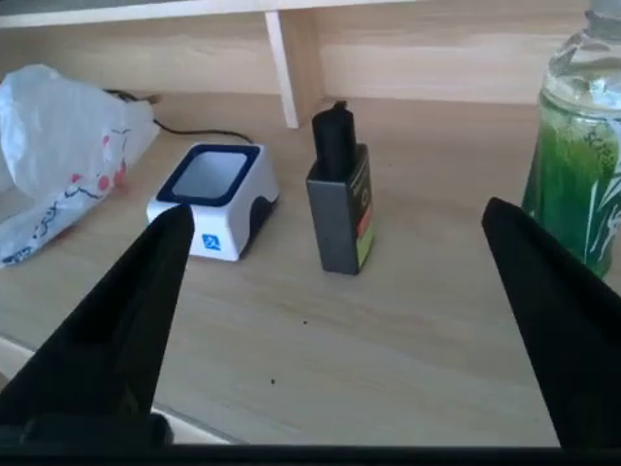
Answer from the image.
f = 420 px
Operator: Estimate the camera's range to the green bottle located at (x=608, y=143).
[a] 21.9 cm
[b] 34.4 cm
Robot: a
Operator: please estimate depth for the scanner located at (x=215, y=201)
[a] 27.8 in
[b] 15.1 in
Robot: b
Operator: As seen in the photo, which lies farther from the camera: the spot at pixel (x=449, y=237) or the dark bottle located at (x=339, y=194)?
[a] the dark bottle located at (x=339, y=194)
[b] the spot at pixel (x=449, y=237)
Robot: b
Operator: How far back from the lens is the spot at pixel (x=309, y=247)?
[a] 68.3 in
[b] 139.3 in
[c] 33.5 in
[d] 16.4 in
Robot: d
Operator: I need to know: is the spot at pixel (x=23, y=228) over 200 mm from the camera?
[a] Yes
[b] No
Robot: a
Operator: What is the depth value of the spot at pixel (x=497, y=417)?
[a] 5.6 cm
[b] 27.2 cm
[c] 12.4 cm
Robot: b
